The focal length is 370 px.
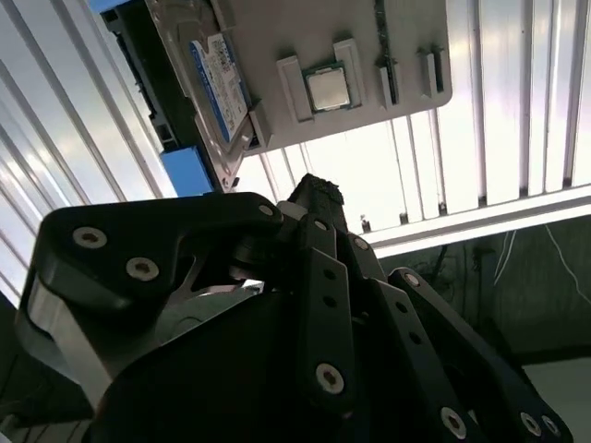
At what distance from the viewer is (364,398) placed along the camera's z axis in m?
0.073

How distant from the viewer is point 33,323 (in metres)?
0.079

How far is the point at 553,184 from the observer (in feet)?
1.171

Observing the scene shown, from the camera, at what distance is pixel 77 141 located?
1.160 feet

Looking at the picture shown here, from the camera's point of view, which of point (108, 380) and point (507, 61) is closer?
point (108, 380)

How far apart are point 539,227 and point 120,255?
5.221 feet

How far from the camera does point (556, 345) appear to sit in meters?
1.623

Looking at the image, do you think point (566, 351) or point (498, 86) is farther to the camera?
point (566, 351)

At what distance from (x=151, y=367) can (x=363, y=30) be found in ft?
0.978

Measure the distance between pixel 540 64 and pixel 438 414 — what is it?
34.3 cm

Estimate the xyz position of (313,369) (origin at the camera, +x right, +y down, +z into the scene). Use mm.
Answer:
(3, 26, 64)

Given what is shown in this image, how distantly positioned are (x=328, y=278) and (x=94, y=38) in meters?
0.324

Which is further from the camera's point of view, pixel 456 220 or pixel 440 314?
pixel 456 220

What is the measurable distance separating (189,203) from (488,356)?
87 mm

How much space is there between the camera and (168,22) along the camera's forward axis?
17.4 cm

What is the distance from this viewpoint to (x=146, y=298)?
0.222ft

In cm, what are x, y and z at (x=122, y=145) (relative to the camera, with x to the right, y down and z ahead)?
(-16.6, -7.2, 35.4)

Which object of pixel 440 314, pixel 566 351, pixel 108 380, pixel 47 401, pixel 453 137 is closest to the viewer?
pixel 108 380

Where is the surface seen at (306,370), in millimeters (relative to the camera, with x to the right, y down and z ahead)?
(2, 26, 63)

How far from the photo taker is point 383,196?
0.371m

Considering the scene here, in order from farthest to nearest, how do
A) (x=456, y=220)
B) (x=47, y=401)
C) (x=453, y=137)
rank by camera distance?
(x=47, y=401)
(x=456, y=220)
(x=453, y=137)

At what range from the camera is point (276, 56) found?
30.1 centimetres

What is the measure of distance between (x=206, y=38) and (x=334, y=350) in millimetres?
219
